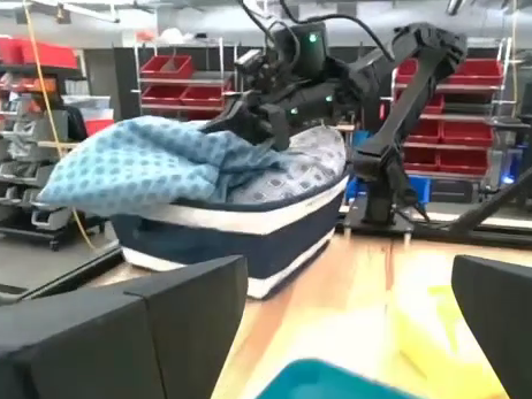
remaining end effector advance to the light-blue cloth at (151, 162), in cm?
32.1 centimetres.
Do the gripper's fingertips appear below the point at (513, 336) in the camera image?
No.
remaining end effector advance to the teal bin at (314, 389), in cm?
10.1 centimetres.
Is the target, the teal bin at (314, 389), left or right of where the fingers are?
Left.
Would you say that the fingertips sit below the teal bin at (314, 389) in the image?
No.
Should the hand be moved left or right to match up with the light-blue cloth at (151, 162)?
Left.
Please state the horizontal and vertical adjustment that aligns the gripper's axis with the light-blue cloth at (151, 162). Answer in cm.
20.4 centimetres left, 3.8 centimetres down.
